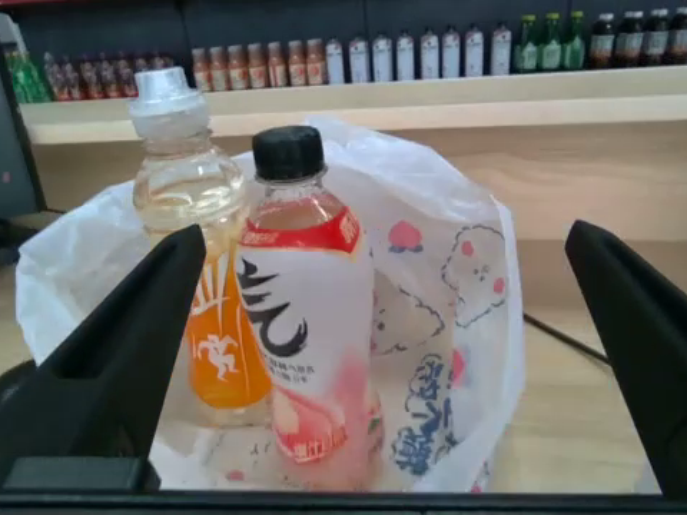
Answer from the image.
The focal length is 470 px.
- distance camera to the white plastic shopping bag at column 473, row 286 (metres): 0.309
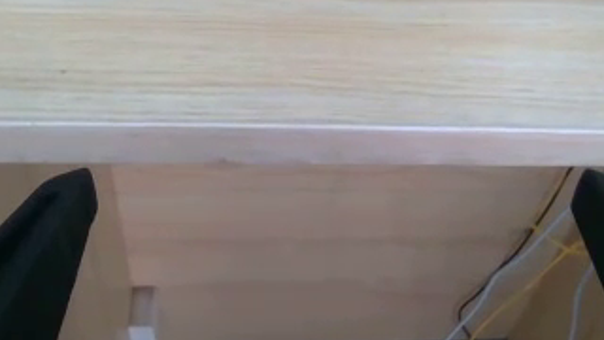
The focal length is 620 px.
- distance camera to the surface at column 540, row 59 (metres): 0.280
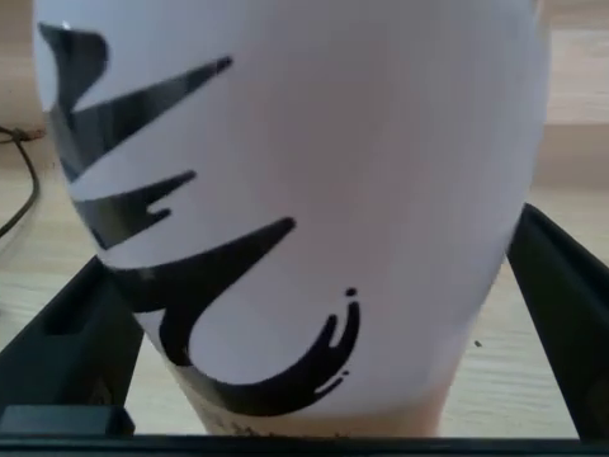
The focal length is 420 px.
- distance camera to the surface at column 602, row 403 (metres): 0.077
